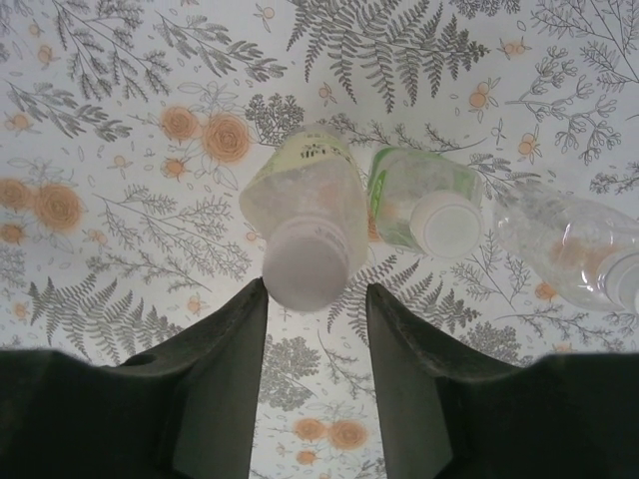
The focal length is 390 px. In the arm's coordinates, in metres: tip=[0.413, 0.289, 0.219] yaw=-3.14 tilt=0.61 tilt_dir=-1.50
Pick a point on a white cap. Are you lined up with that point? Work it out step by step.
White cap: pixel (446, 224)
Spot straight below the gripper: (316, 288)
Error right in the image ≈ 0.058 m
Error up in the image ≈ 0.017 m
Image right, in the arm's axes = (cos(yaw), sin(yaw)) = (cos(-3.14), sin(-3.14)) = (-1.000, -0.002)
Image up, in the arm's axes = (-sin(yaw), cos(yaw)) = (0.002, -1.000)
Move = error right · image right + error up · image up = 0.058 · (-1.000, -0.002) + 0.017 · (0.002, -1.000) = (-0.058, -0.017) m
Goal = tip + move = (0.413, 0.289) + (-0.058, -0.017) = (0.355, 0.272) m
Distance to move = √((-0.058)² + (-0.017)²) = 0.060 m
Lined up (within 0.02 m)? 0.060 ≥ 0.02, so no
